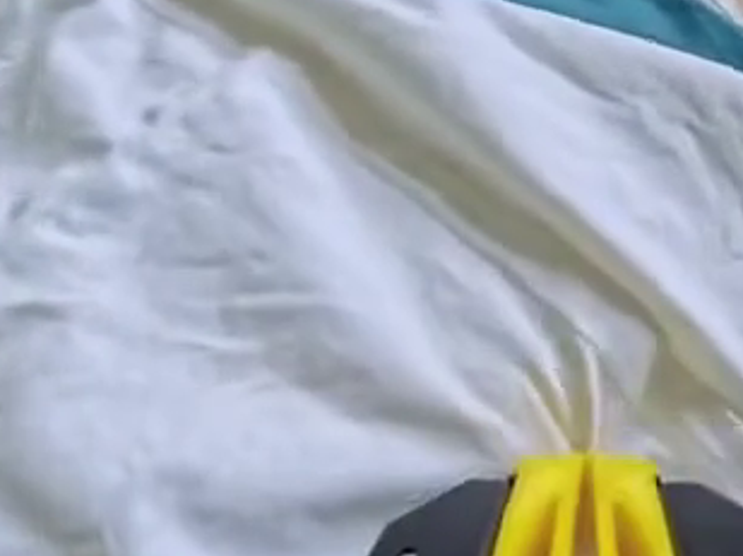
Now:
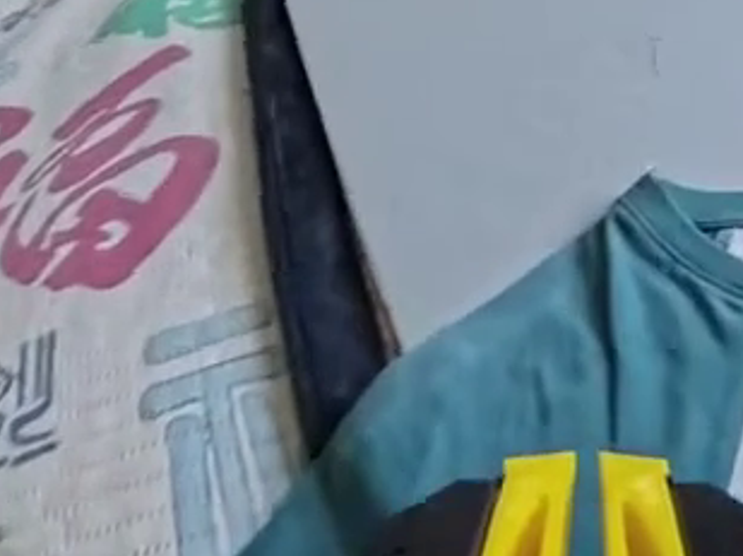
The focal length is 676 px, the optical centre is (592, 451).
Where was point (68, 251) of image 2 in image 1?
out of view
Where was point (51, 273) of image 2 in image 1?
out of view
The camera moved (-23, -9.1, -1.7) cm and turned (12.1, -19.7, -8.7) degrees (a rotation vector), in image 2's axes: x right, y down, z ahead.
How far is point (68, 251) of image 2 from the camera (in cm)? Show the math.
Match in image 1: out of view, so can't triangulate
Depth ~ 29.7 cm
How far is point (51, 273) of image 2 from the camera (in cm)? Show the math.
Match in image 1: out of view, so can't triangulate
Depth ~ 29.0 cm
